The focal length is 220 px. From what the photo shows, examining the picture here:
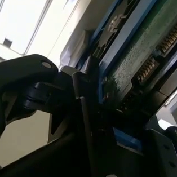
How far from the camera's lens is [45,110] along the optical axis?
0.358 ft

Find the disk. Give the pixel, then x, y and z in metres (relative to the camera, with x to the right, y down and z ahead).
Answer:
[154, 41], at (0.030, -0.021, 0.100)

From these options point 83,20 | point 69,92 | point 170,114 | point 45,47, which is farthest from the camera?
point 170,114

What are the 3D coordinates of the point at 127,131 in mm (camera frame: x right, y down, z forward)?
(19, 21, 109)

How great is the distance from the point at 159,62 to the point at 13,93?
6.5cm

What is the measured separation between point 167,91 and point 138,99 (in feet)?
0.04

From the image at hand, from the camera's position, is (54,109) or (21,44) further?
(21,44)

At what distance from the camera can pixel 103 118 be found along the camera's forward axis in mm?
94

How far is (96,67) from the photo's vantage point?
14.2cm

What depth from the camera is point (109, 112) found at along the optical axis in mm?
111

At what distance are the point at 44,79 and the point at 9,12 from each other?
0.15 m

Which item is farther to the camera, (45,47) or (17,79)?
(45,47)

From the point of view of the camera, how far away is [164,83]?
0.10 metres

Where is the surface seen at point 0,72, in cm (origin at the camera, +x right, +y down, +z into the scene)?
(-3.5, -0.7, 9.2)

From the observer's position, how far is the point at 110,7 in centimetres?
18.9

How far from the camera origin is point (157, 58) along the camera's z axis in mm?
99

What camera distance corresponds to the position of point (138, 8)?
0.403ft
